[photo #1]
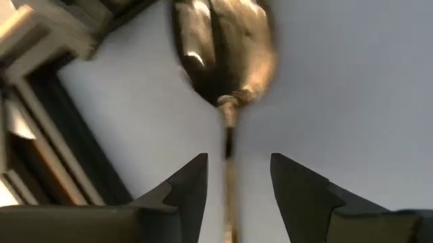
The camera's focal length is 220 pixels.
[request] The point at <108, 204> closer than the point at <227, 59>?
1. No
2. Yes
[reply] 1
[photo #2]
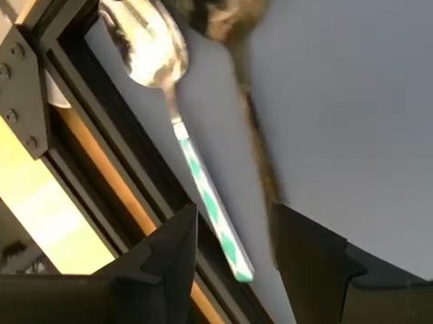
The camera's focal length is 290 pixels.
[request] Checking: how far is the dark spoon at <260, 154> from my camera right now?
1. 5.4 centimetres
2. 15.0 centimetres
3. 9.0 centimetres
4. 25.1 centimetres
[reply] 2
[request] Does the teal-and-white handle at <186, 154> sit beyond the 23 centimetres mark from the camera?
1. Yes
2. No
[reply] 2
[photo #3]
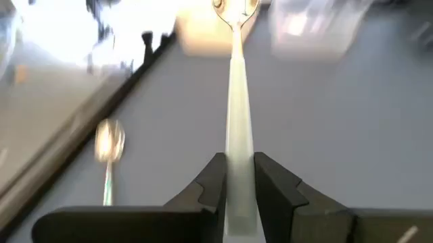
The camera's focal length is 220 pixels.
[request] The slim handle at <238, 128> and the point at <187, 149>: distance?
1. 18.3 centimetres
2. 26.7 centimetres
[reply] 1
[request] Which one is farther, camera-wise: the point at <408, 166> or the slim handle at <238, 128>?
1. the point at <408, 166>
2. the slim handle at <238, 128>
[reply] 1
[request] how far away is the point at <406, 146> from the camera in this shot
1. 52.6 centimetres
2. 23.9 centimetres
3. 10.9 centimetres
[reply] 2
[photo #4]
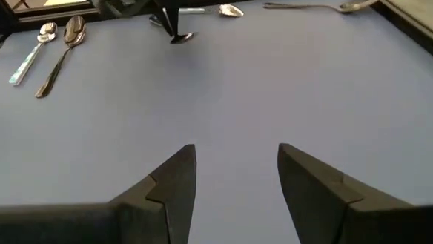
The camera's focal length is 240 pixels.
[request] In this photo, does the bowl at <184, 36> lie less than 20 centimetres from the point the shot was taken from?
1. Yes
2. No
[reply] 2
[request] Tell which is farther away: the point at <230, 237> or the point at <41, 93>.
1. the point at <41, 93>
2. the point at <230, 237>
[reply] 1
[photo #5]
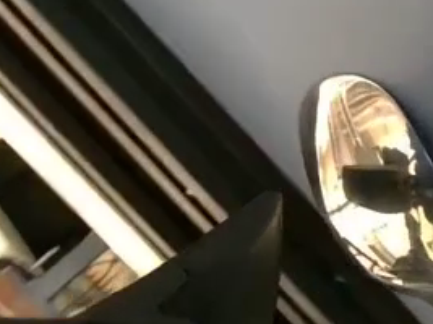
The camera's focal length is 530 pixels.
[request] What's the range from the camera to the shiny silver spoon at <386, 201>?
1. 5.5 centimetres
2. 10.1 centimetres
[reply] 2
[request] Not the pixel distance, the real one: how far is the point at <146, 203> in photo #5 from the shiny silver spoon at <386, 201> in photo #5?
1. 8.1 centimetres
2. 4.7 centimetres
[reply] 1
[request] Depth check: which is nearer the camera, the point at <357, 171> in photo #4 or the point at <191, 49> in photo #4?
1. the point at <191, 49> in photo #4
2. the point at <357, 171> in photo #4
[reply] 2
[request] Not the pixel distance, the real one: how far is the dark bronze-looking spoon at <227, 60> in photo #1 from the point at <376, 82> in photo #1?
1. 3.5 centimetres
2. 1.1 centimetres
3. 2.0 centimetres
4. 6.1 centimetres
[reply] 4
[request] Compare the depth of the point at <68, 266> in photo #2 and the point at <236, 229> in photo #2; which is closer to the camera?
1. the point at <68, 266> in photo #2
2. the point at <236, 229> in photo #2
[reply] 2
